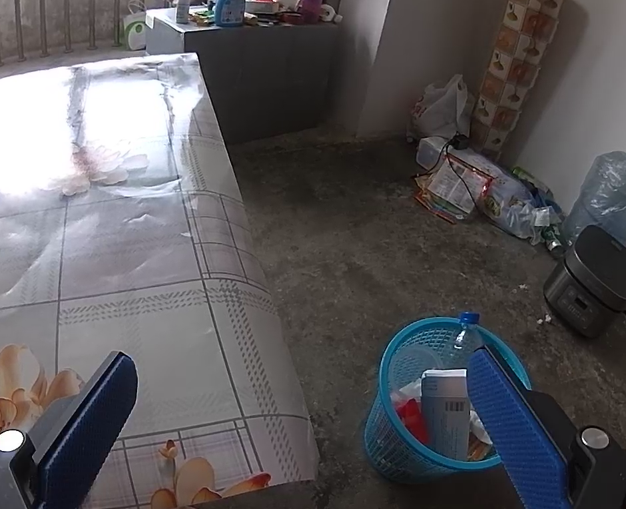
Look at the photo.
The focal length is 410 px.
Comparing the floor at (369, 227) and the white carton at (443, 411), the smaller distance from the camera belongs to the white carton.
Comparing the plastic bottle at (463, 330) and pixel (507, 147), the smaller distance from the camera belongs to the plastic bottle at (463, 330).
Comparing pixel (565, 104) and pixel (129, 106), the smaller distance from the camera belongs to pixel (129, 106).
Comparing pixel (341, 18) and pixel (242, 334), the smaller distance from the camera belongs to pixel (242, 334).
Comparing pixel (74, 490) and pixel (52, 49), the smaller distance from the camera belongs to pixel (74, 490).
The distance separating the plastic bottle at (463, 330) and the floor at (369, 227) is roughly 22 inches.
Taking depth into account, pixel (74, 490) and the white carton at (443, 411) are 21 inches apart.
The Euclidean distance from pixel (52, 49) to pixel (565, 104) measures 103 inches.
